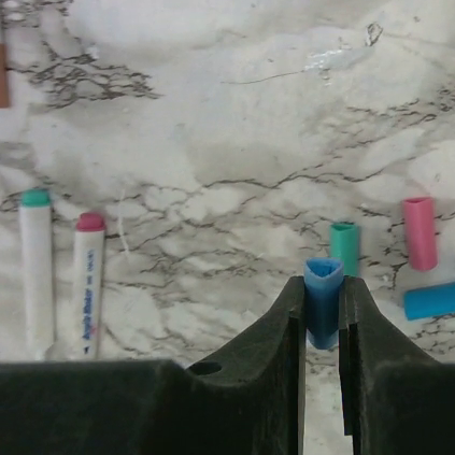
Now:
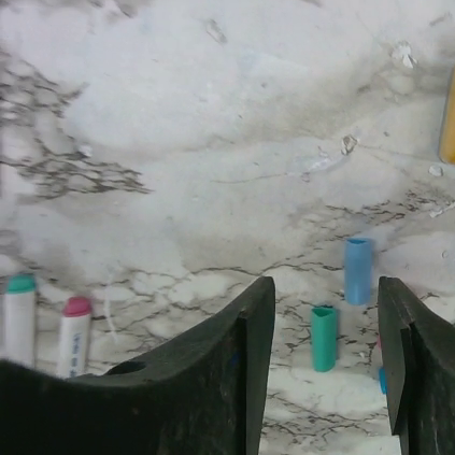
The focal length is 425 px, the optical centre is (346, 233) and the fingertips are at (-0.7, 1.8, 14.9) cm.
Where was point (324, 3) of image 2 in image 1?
out of view
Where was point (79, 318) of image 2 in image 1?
[91, 234]
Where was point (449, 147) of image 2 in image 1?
out of view
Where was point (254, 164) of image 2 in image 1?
[268, 60]
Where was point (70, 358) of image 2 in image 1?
[85, 276]
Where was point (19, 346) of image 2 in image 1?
[38, 266]
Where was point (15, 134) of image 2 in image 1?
[22, 37]
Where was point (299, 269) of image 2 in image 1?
[317, 181]
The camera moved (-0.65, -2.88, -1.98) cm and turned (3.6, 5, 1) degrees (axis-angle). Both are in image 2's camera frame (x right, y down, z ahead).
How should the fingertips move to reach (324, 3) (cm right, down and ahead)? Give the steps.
In image 1: out of view, so can't triangulate
Depth by eye ≈ 18.3 cm
Right of the camera = (x - centre x) * depth / focal length = (324 - 346) * 18.3 / 425 = -0.9 cm
Down from the camera = (y - centre y) * depth / focal length = (3 - 233) * 18.3 / 425 = -9.9 cm
From the fingertips = (right, down, depth) - fingertips = (-0.9, -9.9, 18.3) - (-0.7, 1.8, 14.9) = (-0.2, -11.7, 3.4) cm
Between the fingers? no
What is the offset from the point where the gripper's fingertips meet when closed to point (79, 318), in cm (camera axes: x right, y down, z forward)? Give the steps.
In image 1: (91, 234)
Lens distortion: small
Without the rotation = (91, 234) rotated by (-3.6, -5, -1) degrees = (37, 267)
Parallax in y = 267 - 318 = -51 px
Pixels from centre = 267 - 233 = 34 px
Depth = (focal length * move down - pixels from centre * move ahead) / parallax = (425 * (-2.88) - 34 * (-1.98)) / (-51) = (-1224 - (-67.32)) / (-51) = -1156.68 / (-51) = 22.7 cm
Right of the camera ≈ -14.4 cm
Down from the camera ≈ 4.6 cm
From the fingertips = (right, down, depth) - fingertips = (-14.4, 4.6, 22.7) - (-0.7, 1.8, 14.9) = (-13.7, 2.8, 7.8) cm
Between the fingers? no
